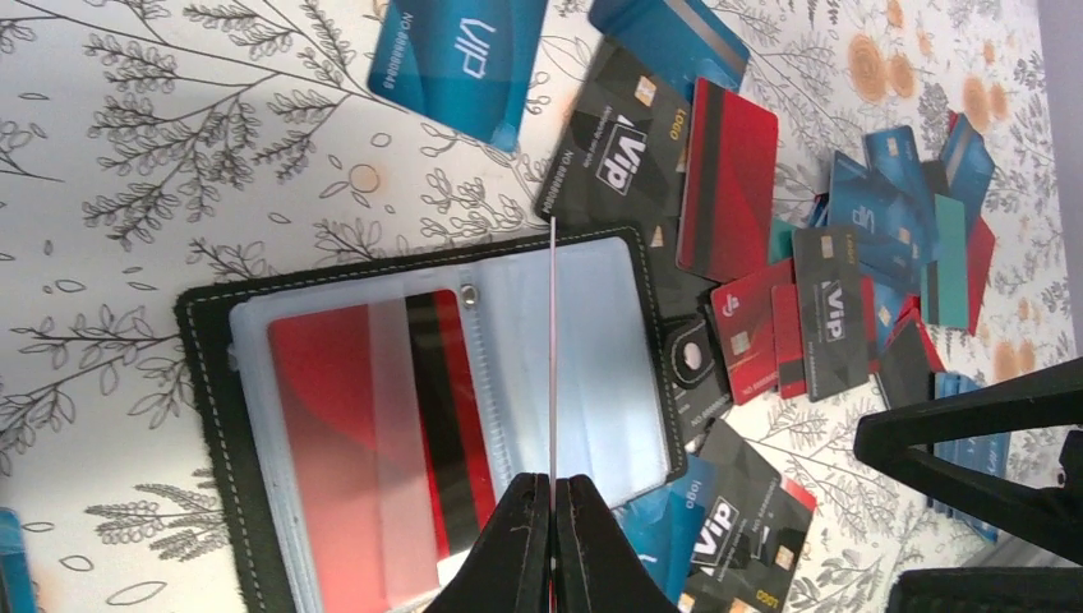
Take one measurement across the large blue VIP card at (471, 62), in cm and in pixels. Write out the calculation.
True size ~ 5.4 cm
Endpoints: (378, 42), (530, 76)
Size in the image = sqrt((530 - 378)**2 + (76 - 42)**2) = 156 px
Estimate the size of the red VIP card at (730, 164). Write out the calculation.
True size ~ 8.8 cm
Endpoints: (719, 281), (737, 94)
Size in the image = sqrt((737 - 719)**2 + (281 - 94)**2) = 188 px
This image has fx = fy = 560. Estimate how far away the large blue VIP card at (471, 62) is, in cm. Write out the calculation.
Depth = focal length * true size / size in the image = 560 * 5.4 / 156 = 19.4 cm
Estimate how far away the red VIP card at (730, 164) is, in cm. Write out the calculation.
Depth = focal length * true size / size in the image = 560 * 8.8 / 188 = 26.2 cm
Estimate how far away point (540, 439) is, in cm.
18.6
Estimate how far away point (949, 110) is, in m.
0.38
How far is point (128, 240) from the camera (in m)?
0.14
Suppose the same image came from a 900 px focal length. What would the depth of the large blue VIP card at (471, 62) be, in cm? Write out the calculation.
Depth = focal length * true size / size in the image = 900 * 5.4 / 156 = 31.2 cm
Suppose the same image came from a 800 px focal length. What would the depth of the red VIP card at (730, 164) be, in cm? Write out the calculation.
Depth = focal length * true size / size in the image = 800 * 8.8 / 188 = 37.4 cm
